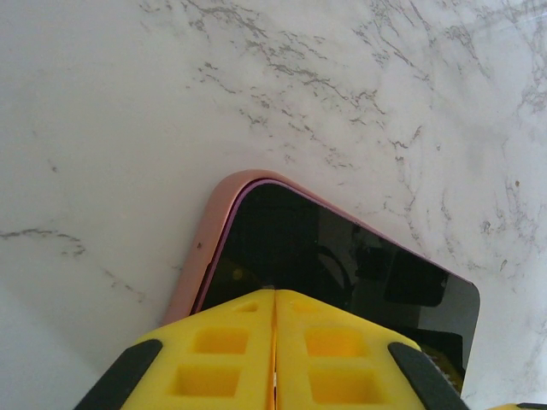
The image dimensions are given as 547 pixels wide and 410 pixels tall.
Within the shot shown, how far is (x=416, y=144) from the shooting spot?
6.57 inches

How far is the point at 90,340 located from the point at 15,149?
46 mm

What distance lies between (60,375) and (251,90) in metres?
0.09

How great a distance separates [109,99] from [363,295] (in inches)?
4.11

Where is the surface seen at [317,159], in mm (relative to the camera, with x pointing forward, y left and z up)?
(124, -17, 16)

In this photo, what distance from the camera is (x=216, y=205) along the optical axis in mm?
93

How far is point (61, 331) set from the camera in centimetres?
7.4

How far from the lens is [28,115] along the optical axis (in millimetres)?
70

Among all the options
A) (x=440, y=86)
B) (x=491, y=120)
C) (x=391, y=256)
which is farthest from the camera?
(x=491, y=120)

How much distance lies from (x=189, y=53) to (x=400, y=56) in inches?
4.31

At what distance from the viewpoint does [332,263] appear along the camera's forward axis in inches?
4.44

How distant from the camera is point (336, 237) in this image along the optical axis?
0.11 metres

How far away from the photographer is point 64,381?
2.94 inches

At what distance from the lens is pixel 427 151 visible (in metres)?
0.17

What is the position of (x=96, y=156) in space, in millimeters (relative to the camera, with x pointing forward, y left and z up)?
(78, 41, 11)

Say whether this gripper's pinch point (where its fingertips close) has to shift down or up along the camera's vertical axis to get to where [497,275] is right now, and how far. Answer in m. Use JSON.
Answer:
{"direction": "down", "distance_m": 0.022}

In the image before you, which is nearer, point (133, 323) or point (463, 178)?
point (133, 323)

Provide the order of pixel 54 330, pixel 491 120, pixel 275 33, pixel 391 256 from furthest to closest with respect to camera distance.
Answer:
pixel 491 120 → pixel 391 256 → pixel 275 33 → pixel 54 330

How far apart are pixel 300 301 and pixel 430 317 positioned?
4.20 inches

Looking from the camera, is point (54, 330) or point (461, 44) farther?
point (461, 44)

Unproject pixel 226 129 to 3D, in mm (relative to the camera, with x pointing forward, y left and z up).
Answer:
(100, 14, 22)

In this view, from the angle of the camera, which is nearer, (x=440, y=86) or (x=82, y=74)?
(x=82, y=74)

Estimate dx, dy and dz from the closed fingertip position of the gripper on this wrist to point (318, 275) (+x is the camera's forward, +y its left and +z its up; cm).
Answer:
(1.4, -1.4, 0.6)

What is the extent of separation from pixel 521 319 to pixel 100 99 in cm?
33.7

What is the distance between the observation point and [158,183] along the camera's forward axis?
0.286ft

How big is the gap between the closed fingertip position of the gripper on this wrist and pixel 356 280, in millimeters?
40

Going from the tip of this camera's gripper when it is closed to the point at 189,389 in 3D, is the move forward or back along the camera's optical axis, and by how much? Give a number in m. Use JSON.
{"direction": "back", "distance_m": 0.035}
